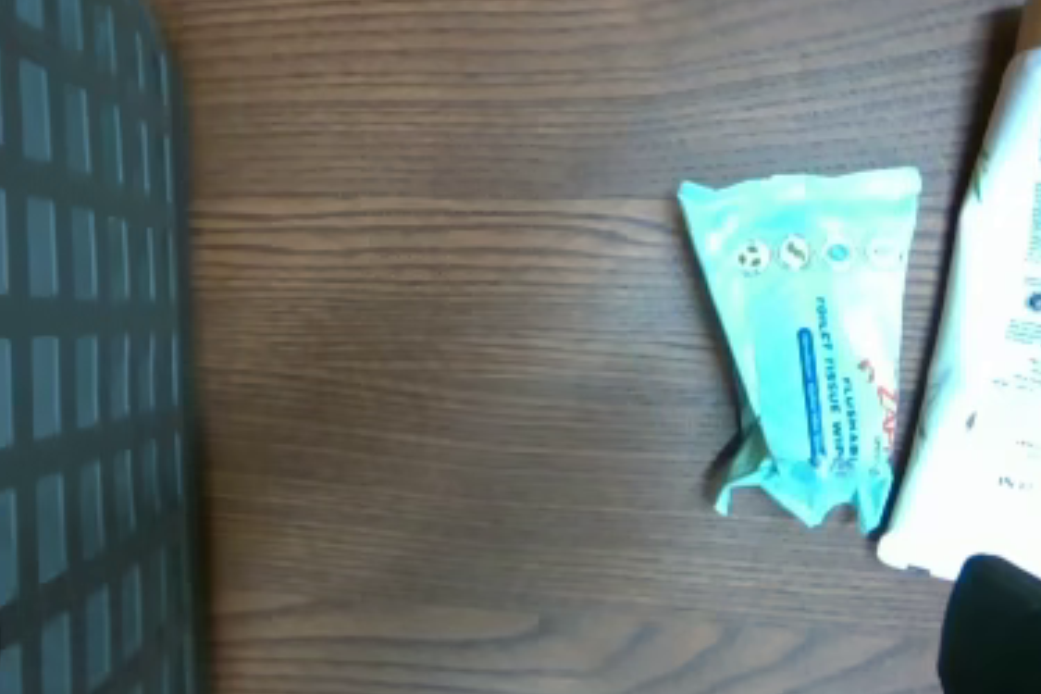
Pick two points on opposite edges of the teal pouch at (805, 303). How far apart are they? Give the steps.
Actual span ≈ 12.3 cm
Opposite edges: (798, 175), (818, 524)
Span in the image = √((818 - 798)² + (524 - 175)²) = 350 px
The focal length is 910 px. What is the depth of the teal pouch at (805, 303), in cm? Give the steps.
Depth = focal length × actual span / span in the image = 910 × 12.3 / 350 = 32.0 cm
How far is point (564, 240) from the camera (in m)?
0.356
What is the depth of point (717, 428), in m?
0.345
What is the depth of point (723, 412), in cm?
34.5
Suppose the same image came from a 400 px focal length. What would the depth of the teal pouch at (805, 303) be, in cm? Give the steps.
Depth = focal length × actual span / span in the image = 400 × 12.3 / 350 = 14.1 cm
